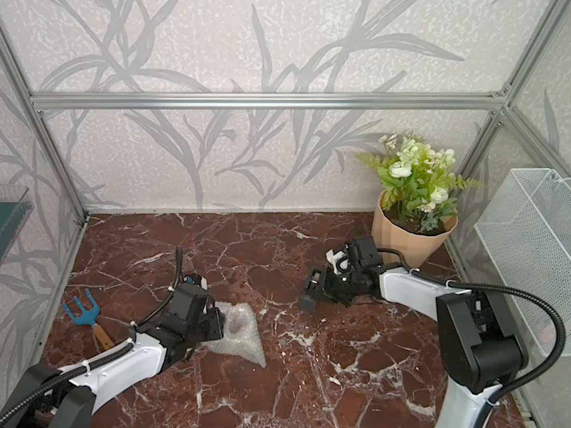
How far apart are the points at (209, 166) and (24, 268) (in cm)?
56.8
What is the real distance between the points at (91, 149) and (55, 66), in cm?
23.4
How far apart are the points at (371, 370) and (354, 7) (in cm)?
81.3
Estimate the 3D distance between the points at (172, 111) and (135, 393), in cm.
70.5
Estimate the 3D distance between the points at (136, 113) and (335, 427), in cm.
90.4
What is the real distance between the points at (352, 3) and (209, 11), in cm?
30.9
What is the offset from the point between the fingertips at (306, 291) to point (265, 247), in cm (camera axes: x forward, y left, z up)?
16.0, 9.7, 11.3
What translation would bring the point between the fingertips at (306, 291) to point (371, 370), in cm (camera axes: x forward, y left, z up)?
-8.0, -14.1, -17.8
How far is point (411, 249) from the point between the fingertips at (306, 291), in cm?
28.8
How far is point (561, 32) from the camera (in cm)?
81.7
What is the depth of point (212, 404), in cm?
85.3
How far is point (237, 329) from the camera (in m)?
0.90
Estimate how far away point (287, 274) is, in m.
1.08
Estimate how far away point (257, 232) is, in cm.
118.6
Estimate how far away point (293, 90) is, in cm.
96.4
